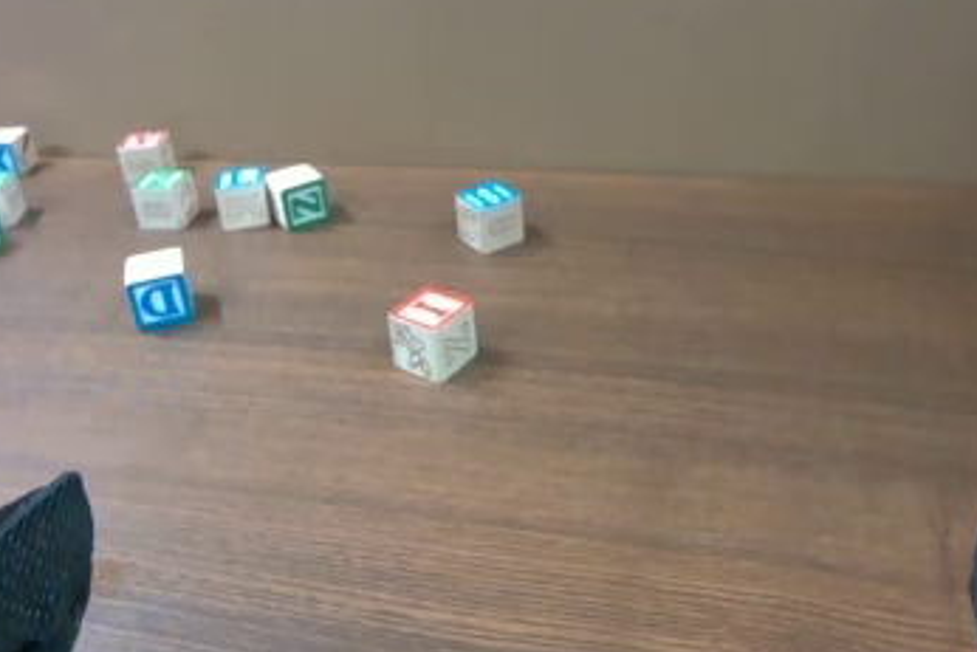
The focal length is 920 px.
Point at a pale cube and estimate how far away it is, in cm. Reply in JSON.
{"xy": [433, 317], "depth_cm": 42.7}
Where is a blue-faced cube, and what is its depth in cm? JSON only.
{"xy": [162, 303], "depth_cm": 48.3}
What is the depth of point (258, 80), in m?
0.672
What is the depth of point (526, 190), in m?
0.624
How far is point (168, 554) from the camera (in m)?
0.343
